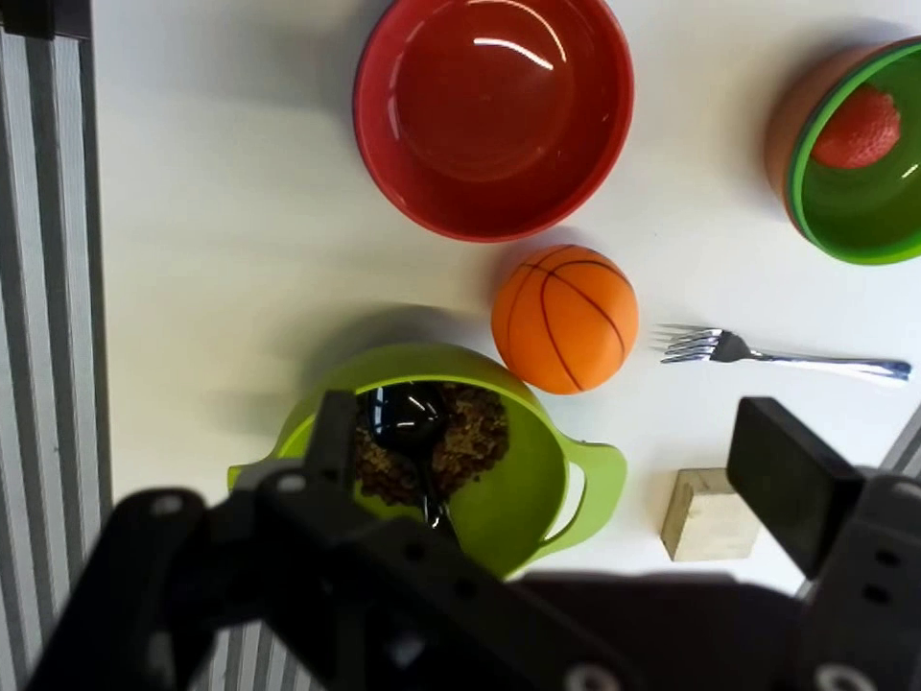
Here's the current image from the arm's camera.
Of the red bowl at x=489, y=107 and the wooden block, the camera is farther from the wooden block.
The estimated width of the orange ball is 3.4 in.
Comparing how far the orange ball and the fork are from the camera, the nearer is the orange ball.
